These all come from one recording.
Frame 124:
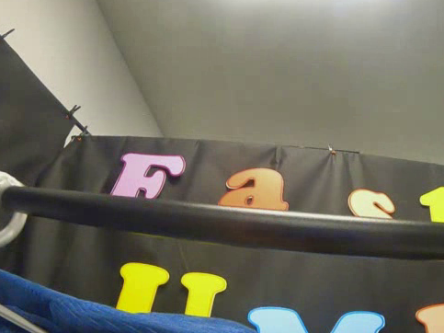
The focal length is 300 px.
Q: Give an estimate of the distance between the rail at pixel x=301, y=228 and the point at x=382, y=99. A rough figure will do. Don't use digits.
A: two hundred twenty-eight centimetres
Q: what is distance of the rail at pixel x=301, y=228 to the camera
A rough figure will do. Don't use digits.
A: eleven centimetres
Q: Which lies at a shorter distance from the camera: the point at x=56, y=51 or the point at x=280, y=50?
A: the point at x=56, y=51
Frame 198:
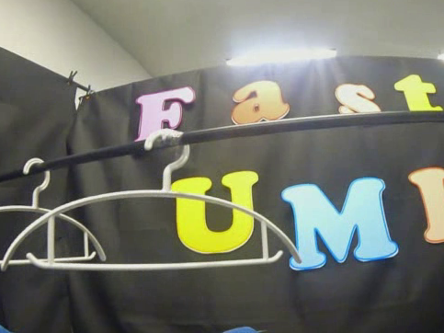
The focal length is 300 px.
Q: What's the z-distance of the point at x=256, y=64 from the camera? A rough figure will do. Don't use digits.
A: one hundred twenty-six centimetres
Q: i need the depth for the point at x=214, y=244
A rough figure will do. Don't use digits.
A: ninety-six centimetres
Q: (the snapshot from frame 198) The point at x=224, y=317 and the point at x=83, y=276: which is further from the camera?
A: the point at x=83, y=276
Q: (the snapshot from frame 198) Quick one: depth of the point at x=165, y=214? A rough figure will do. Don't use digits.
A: one hundred five centimetres
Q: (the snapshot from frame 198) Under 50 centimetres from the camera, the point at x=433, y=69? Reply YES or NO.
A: NO
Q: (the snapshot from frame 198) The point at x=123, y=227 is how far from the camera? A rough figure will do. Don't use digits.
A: one hundred five centimetres
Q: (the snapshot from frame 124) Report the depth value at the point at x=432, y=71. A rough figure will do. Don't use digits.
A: one hundred sixty centimetres
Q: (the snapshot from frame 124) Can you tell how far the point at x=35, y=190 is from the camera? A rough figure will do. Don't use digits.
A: fifteen centimetres
